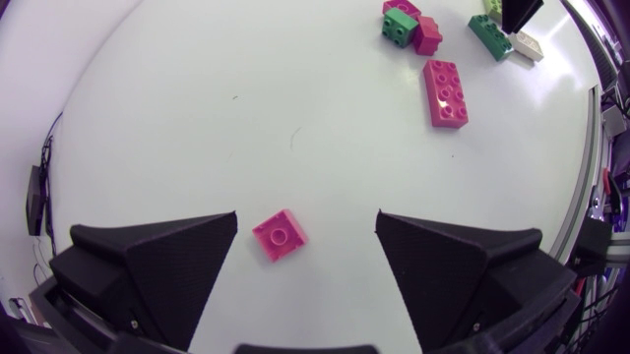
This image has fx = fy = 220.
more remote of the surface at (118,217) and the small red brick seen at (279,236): the surface at (118,217)
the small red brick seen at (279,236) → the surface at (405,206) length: 10.6 cm
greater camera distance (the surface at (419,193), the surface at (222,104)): the surface at (222,104)
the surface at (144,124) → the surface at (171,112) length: 5.3 cm
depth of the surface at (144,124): 23.5 cm
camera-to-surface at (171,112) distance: 22.9 cm
